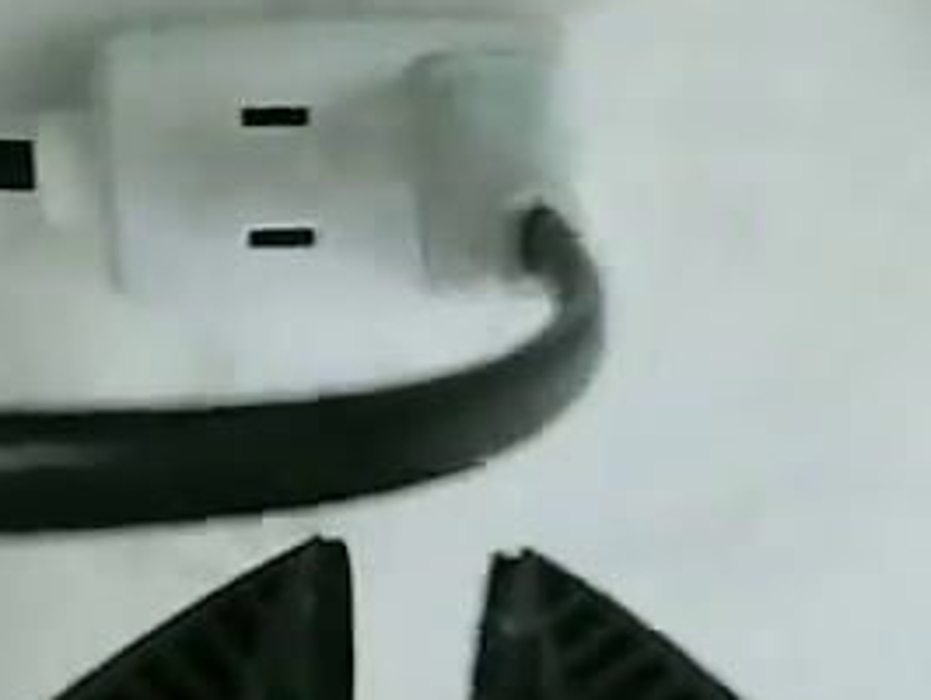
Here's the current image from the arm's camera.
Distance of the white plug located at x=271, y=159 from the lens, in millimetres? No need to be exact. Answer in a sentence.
The range from the camera to the white plug located at x=271, y=159 is 171mm.
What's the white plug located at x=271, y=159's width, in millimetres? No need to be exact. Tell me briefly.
In reality, the white plug located at x=271, y=159 is 29mm wide.
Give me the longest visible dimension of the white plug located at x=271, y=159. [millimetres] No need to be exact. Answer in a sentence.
In the real world, the longest dimension of the white plug located at x=271, y=159 is about 58mm.
